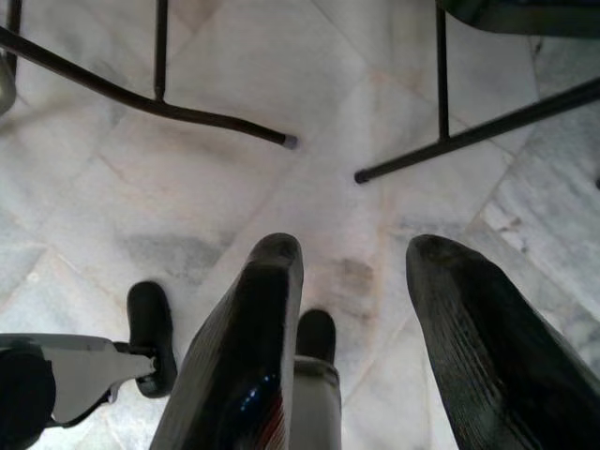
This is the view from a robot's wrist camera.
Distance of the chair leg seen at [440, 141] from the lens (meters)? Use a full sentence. The chair leg seen at [440, 141] lies at roughly 0.510 meters from the camera.
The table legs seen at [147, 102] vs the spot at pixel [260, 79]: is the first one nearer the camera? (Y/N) Y
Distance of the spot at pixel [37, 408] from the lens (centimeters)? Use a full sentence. In this image, the depth of the spot at pixel [37, 408] is roughly 33.3 centimeters.
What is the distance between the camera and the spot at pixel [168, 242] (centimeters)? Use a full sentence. In this image, the depth of the spot at pixel [168, 242] is roughly 67.2 centimeters.
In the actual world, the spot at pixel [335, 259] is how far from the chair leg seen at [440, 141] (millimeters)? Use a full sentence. The distance from the spot at pixel [335, 259] to the chair leg seen at [440, 141] is 261 millimeters.
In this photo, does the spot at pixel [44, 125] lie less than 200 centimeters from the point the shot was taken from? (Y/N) Y
